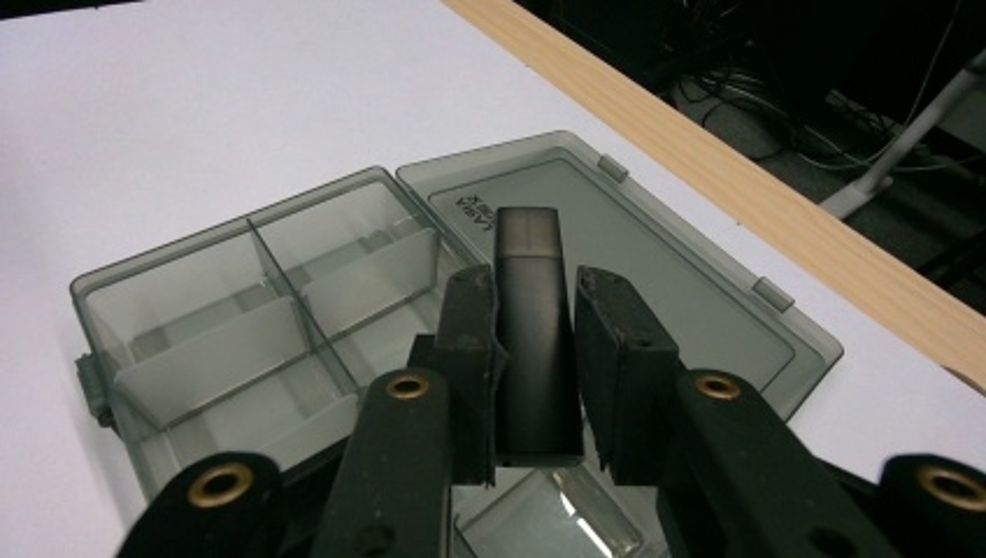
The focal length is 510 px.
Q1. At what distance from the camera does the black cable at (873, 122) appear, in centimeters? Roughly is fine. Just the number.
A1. 151

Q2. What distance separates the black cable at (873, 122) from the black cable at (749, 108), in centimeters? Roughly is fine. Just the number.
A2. 34

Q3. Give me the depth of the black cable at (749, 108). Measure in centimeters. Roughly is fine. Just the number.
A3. 163

